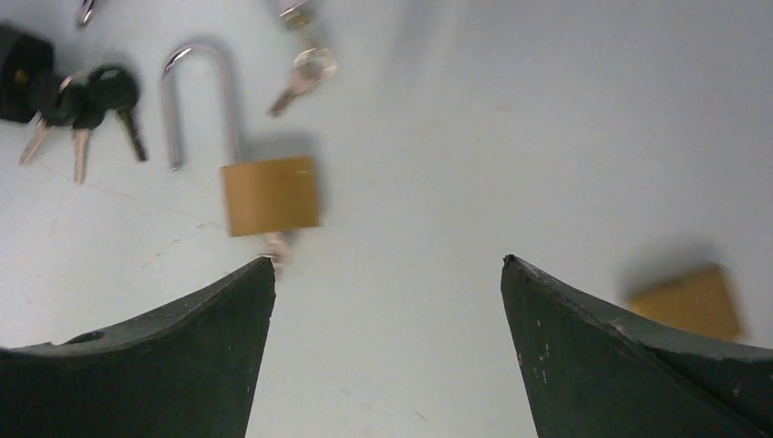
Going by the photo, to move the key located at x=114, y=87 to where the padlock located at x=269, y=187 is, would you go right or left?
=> right
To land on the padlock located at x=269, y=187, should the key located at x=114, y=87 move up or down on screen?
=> down
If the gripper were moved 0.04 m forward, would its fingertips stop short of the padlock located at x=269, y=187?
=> yes
